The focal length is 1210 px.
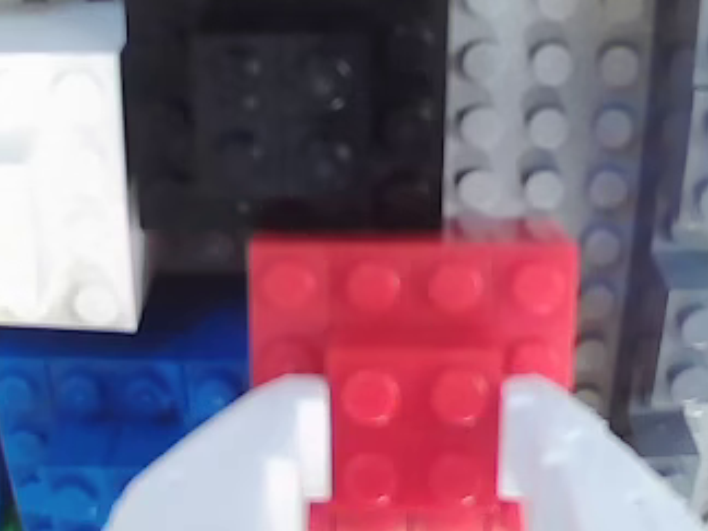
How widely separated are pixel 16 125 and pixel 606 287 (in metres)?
0.077

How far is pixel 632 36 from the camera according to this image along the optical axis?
0.446 feet

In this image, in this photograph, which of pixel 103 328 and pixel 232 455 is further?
pixel 103 328

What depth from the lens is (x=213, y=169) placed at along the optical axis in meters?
0.115

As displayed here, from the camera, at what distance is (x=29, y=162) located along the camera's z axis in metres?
0.112

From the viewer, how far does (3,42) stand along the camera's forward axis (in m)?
0.118

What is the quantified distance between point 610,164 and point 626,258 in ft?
0.044

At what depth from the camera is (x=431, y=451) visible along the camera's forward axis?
0.116m

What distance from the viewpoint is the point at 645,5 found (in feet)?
0.440

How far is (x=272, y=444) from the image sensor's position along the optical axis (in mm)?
102

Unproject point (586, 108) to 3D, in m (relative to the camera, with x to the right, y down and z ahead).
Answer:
(0.028, -0.019, 0.140)

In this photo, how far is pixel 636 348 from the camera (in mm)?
146

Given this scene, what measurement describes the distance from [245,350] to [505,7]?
1.92 inches

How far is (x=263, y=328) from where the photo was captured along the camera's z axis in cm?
12.0

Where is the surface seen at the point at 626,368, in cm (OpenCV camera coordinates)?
(3.5, 1.4, 15.2)

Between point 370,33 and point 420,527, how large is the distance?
0.050 metres

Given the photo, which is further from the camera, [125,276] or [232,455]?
[125,276]

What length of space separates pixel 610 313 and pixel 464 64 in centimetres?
4.0

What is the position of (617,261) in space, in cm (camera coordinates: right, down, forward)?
(3.3, 0.0, 15.0)

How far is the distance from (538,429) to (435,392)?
0.011 metres

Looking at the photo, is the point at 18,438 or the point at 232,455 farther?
the point at 18,438
